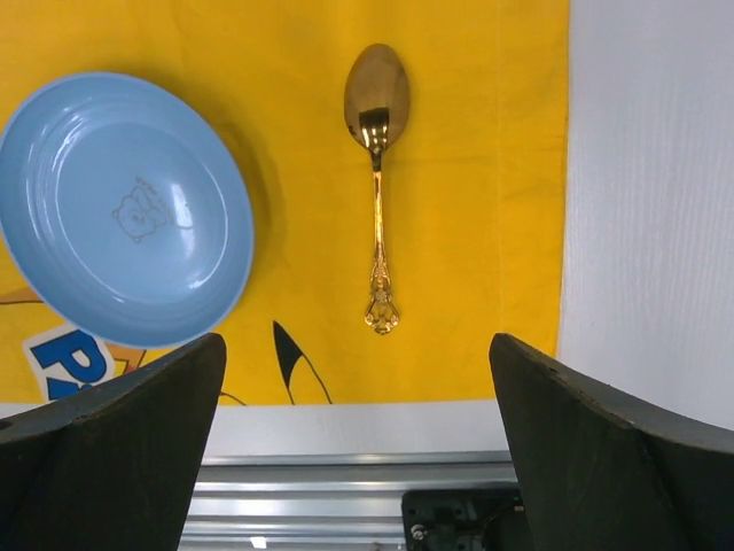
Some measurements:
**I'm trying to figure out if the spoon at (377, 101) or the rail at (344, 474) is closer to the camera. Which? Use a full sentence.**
Comparing the spoon at (377, 101) with the rail at (344, 474), the nearer to the camera is the spoon.

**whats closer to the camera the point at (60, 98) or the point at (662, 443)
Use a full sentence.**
Measured from the camera, the closer of the point at (60, 98) and the point at (662, 443) is the point at (662, 443).

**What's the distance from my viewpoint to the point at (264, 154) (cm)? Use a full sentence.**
The camera is separated from the point at (264, 154) by 31.7 centimeters.

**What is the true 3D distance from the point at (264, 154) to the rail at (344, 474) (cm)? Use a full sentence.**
The direct distance between the point at (264, 154) and the rail at (344, 474) works out to 28.3 centimeters.

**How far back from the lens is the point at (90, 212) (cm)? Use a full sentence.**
From the lens, the point at (90, 212) is about 34.3 centimeters away.

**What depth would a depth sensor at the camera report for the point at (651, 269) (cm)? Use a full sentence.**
The range from the camera to the point at (651, 269) is 31.4 centimeters.

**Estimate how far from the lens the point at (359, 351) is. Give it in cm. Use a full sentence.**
The estimated depth of the point at (359, 351) from the camera is 35.9 centimeters.

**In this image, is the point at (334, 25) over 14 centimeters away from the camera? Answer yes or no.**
yes

